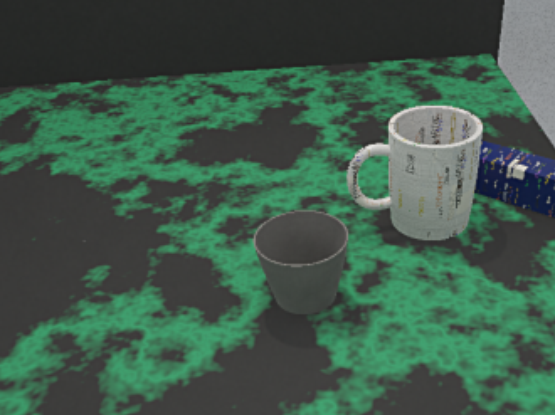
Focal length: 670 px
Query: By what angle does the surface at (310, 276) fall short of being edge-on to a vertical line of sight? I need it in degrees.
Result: 10
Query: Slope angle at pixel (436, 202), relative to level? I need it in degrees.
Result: 87
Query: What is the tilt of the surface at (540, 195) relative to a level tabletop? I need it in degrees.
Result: 90
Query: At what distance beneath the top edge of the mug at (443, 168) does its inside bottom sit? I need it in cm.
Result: 9.4
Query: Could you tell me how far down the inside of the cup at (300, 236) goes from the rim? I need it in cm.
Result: 5.8
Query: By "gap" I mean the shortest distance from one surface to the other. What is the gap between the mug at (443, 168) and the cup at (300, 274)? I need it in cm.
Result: 6.3
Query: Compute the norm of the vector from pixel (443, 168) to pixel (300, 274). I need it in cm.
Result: 16.4
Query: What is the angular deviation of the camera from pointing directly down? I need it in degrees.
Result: 57
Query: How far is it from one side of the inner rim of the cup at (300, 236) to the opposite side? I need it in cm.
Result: 7.4
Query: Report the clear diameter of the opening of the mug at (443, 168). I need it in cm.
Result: 7.4
